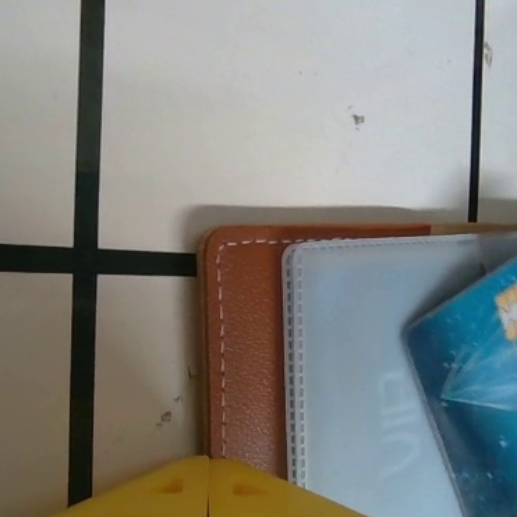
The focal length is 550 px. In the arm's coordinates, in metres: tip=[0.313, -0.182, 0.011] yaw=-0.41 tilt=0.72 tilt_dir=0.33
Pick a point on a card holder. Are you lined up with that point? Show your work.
Card holder: pixel (238, 351)
Spot straight below the gripper: (200, 481)
Error right in the image ~ 0.003 m
Error up in the image ~ 0.023 m
Image right, in the arm's axes = (cos(yaw), sin(yaw)) = (cos(-0.41), sin(-0.41)) = (0.917, -0.399)
Image up, in the arm's axes = (-sin(yaw), cos(yaw)) = (0.399, 0.917)
Move = error right * image right + error up * image up = 0.003 * (0.917, -0.399) + 0.023 * (0.399, 0.917) = (0.012, 0.020) m
Target = tip + move = (0.313, -0.182) + (0.012, 0.020) = (0.325, -0.162) m
Distance to move = sqrt(0.012**2 + 0.020**2) = 0.023 m
Lined up (within 0.02 m)? 0.023 >= 0.02, so no
